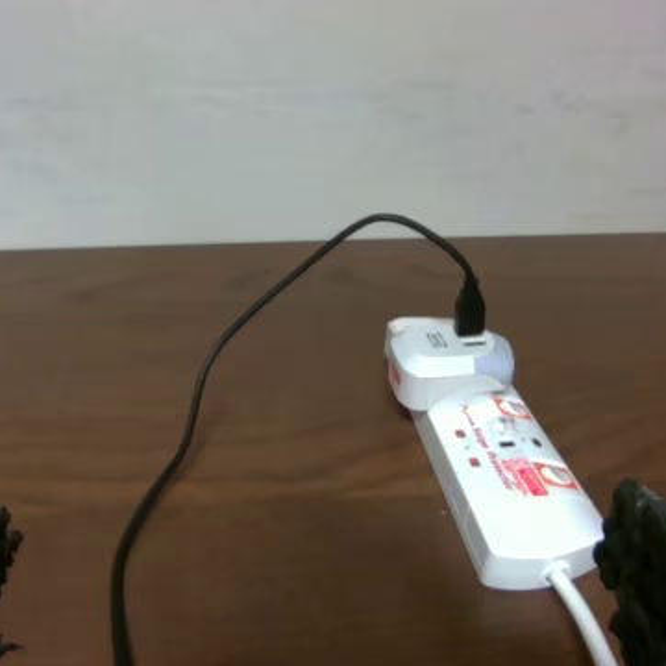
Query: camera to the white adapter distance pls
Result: Roughly 283 mm
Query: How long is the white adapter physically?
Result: Roughly 150 mm
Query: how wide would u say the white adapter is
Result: Roughly 64 mm
